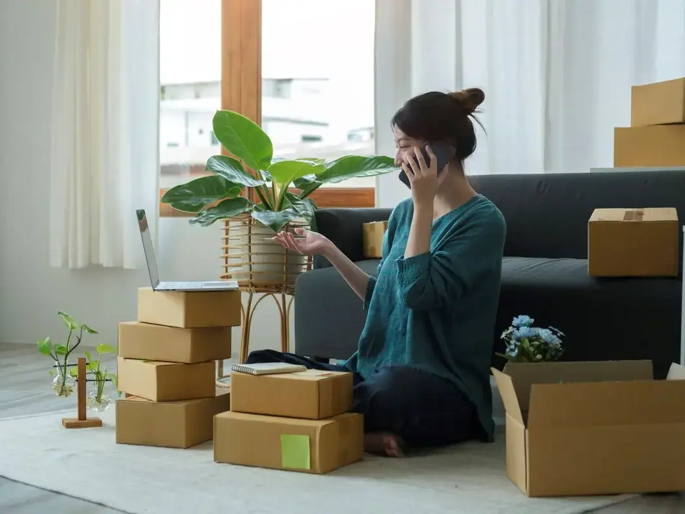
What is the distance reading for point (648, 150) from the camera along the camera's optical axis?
2803mm

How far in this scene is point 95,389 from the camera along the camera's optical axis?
103 inches

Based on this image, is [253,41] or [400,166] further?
[253,41]

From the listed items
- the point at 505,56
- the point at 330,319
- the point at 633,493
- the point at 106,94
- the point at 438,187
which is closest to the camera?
the point at 633,493

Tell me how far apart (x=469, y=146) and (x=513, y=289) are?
1.44ft

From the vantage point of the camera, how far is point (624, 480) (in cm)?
168

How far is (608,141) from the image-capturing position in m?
3.33

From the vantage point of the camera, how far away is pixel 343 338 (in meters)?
2.58

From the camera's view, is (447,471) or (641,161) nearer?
(447,471)

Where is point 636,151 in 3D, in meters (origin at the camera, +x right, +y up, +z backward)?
(0.96, 0.34, -2.83)

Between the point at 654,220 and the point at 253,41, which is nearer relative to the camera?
the point at 654,220

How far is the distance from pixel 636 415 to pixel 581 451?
0.41 ft

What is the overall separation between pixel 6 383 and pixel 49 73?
1.81m

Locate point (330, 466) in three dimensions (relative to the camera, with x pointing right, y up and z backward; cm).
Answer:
(-2, -45, -188)

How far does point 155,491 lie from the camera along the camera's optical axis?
1.74m

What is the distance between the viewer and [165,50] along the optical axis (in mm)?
4305

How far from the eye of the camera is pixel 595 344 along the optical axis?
2.23 metres

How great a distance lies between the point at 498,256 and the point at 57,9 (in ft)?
9.68

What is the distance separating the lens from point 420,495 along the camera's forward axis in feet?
5.56

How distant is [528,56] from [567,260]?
116cm

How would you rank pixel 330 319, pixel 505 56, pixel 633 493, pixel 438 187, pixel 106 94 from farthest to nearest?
1. pixel 106 94
2. pixel 505 56
3. pixel 330 319
4. pixel 438 187
5. pixel 633 493

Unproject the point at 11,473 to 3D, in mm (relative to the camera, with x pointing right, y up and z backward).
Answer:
(-717, -469, -1890)

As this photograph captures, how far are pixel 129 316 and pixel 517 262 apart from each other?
7.32ft
